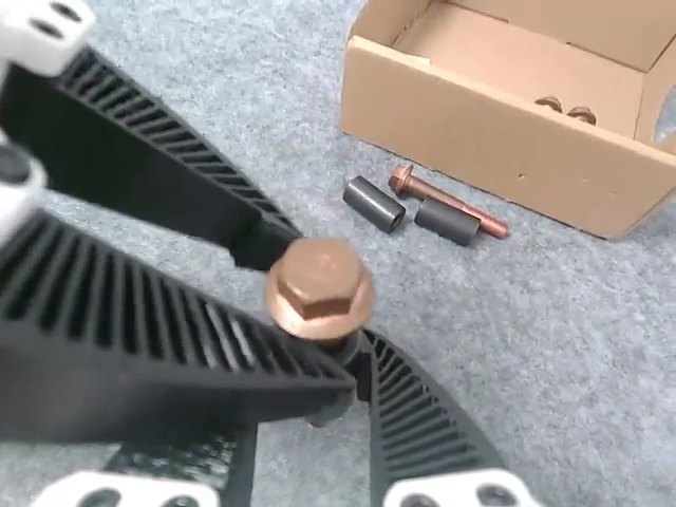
### How far is it from the spot at (416, 427) over to the spot at (261, 29)? Use centimetres. No need to be exact.
35 cm.

### Along the viewing direction, how far away is the spot at (305, 94)? Use centimetres. No need to be exact.
33 cm.

### I need to know which of the spot at (449, 474) and the spot at (305, 118) is farther from the camera.
The spot at (305, 118).

### Please verify whether the lens is less than 15 cm from the spot at (261, 29). Answer yes or no.
No.

### Compute the depth of the spot at (574, 86) in camera coordinates. Use centimetres. No need to be exact.
36 cm.

